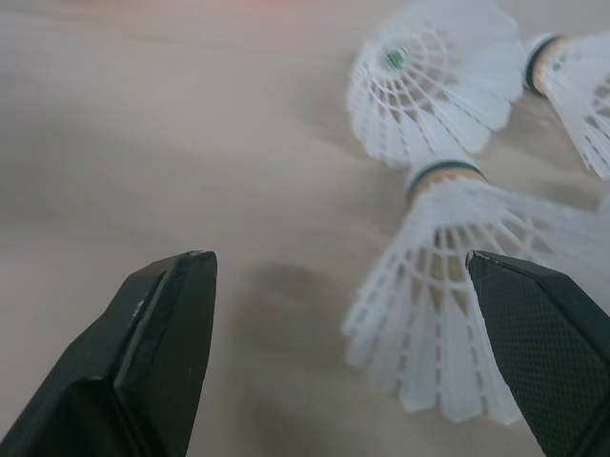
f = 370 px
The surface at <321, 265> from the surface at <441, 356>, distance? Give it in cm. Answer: 4.5 centimeters
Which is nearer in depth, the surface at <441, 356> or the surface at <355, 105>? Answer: The surface at <441, 356>
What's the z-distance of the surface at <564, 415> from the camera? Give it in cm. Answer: 6.4 centimeters
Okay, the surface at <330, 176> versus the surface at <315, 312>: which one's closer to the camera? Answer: The surface at <315, 312>
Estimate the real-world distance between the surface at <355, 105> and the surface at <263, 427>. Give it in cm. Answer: 14.7 centimeters
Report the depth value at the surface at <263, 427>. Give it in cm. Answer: 8.6 centimeters
